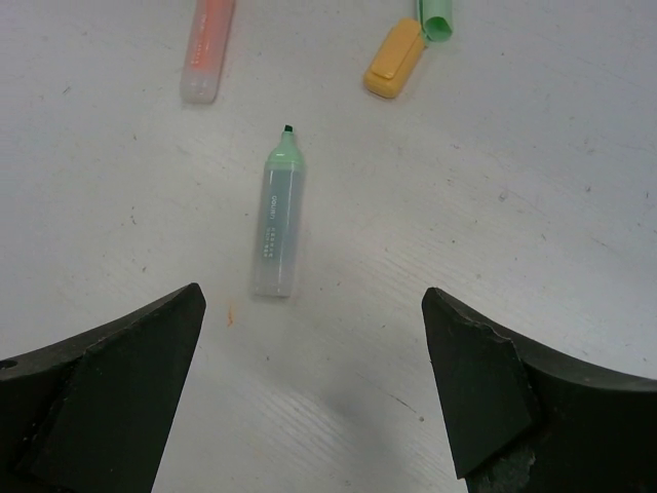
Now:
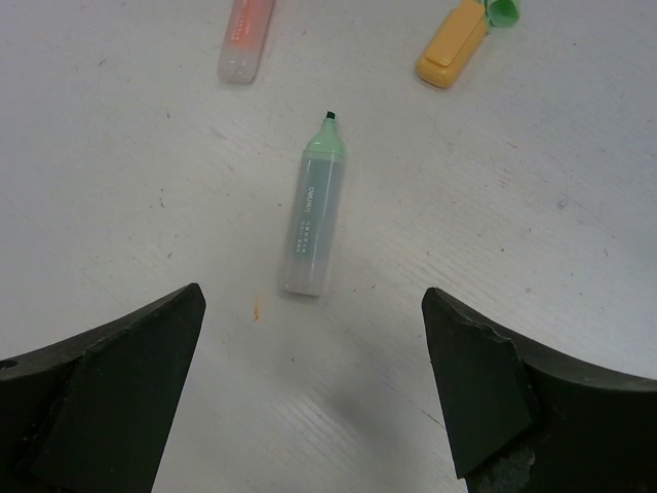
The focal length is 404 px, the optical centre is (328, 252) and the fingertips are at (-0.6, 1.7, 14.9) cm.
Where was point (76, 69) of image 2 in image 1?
[41, 97]
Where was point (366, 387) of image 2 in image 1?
[339, 379]
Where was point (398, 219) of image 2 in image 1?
[357, 220]
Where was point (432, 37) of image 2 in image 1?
[376, 53]
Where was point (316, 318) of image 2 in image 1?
[287, 318]
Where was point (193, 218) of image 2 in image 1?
[164, 232]
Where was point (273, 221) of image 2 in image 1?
[241, 230]
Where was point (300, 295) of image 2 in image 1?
[270, 297]
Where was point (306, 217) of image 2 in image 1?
[271, 224]
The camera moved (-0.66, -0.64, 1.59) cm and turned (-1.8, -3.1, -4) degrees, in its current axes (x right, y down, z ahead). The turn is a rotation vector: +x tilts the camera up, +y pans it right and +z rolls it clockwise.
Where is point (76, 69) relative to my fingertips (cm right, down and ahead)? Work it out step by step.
Match in image 1: (41, 97)
Lens distortion: small
Corrected for the turn = (41, 97) rotated by (1.8, 3.1, 4) degrees = (81, 69)
Parallax in x = 81 - 76 = 5 px, too small to triangulate
Depth: about 26.9 cm
Right of the camera: about -17.1 cm
Down from the camera: about -12.4 cm
Offset = (right, down, depth) - fingertips = (-17.1, -12.4, 26.9) - (-0.6, 1.7, 14.9) = (-16.5, -14.1, 12.0) cm
Between the fingers? no
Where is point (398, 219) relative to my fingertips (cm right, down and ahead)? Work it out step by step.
Match in image 1: (357, 220)
Lens distortion: small
Corrected for the turn = (357, 220) rotated by (1.8, 3.1, 4) degrees = (382, 210)
Parallax in x = 382 - 398 = -16 px
Pixels from centre = 382 - 328 = 54 px
Depth = (focal length * move right - pixels from centre * move ahead) / parallax = (404 * (-0.66) - 54 * 1.59) / (-16) = (-266.64 - 85.86) / (-16) = -352.5 / (-16) = 22.0 cm
Right of the camera = (x - centre x) * depth / focal length = (398 - 328) * 22.0 / 404 = 3.8 cm
Down from the camera = (y - centre y) * depth / focal length = (219 - 252) * 22.0 / 404 = -1.8 cm
Offset = (right, down, depth) - fingertips = (3.8, -1.8, 22.0) - (-0.6, 1.7, 14.9) = (4.4, -3.5, 7.1) cm
Between the fingers? no
